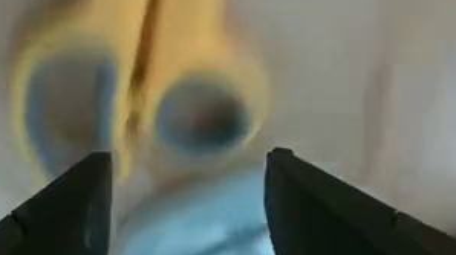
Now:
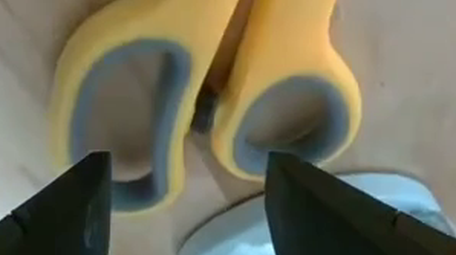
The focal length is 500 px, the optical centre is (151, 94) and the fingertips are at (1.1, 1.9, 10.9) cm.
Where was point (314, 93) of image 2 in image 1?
[224, 90]
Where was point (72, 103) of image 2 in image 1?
[24, 99]
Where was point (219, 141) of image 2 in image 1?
[144, 128]
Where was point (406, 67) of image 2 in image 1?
[302, 72]
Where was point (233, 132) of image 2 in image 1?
[157, 125]
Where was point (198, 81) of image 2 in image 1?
[125, 82]
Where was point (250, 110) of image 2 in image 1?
[169, 105]
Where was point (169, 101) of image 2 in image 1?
[105, 100]
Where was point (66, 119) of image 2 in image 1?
[21, 113]
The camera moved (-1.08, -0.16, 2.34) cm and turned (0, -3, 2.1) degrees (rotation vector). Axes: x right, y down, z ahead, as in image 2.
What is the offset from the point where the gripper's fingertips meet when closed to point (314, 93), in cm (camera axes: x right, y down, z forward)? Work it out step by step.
In image 1: (224, 90)
Lens distortion: small
Without the rotation = (224, 90) rotated by (0, 3, -2.1) degrees = (251, 87)
Disparity in x = 251 − 314 = -63 px
Pixels from centre = 251 − 151 = 100 px
Depth = (focal length × move right − pixels from centre × move ahead) ÷ disparity = (500 × (-1.08) − 100 × 2.34) ÷ (-63) = (-540 − 234) ÷ (-63) = -774 ÷ (-63) = 12.3 cm
Right of the camera = (x − centre x) × depth ÷ focal length = (314 − 151) × 12.3 ÷ 500 = 4.0 cm
Down from the camera = (y − centre y) × depth ÷ focal length = (93 − 94) × 12.3 ÷ 500 = 0.0 cm
Offset = (right, down, depth) − fingertips = (4.0, 0.0, 12.3) − (1.1, 1.9, 10.9) = (2.9, -1.9, 1.4) cm
If I closed now, would that point be between the fingertips? no
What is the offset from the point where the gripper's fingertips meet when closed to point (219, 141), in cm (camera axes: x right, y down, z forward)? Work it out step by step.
In image 1: (144, 128)
Lens distortion: small
Without the rotation = (144, 128) rotated by (0, 3, -2.1) degrees = (171, 128)
Disparity in x = 171 − 219 = -48 px
Pixels from centre = 171 − 151 = 20 px
Depth = (focal length × move right − pixels from centre × move ahead) ÷ disparity = (500 × (-1.08) − 20 × 2.34) ÷ (-48) = (-540 − 46.8) ÷ (-48) = -586.8 ÷ (-48) = 12.2 cm
Right of the camera = (x − centre x) × depth ÷ focal length = (219 − 151) × 12.2 ÷ 500 = 1.7 cm
Down from the camera = (y − centre y) × depth ÷ focal length = (141 − 94) × 12.2 ÷ 500 = 1.1 cm
Offset = (right, down, depth) − fingertips = (1.7, 1.1, 12.2) − (1.1, 1.9, 10.9) = (0.6, -0.8, 1.3) cm
If I closed now, would that point be between the fingertips? maybe
